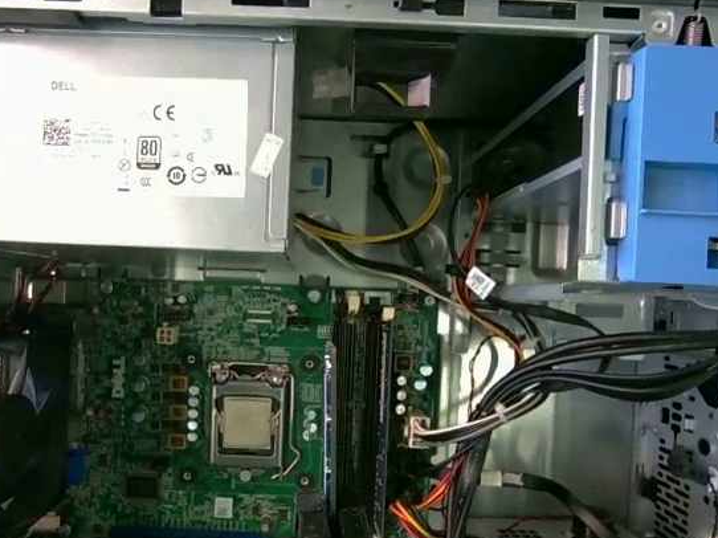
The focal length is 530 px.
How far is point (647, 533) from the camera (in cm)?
34.0
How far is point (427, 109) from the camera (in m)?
0.190
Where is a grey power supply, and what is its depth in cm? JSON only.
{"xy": [117, 133], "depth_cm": 19.0}
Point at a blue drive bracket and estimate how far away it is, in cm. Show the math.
Location: (678, 158)
Endpoints: (666, 45), (666, 284)
Apparent span = 284 - 45 = 239 px
Physical span ~ 8.1 cm
Distance = focal length * physical span / apparent span = 530 * 8.1 / 239 = 18.0 cm
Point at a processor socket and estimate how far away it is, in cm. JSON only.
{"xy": [248, 431], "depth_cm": 32.8}
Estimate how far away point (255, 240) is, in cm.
19.1
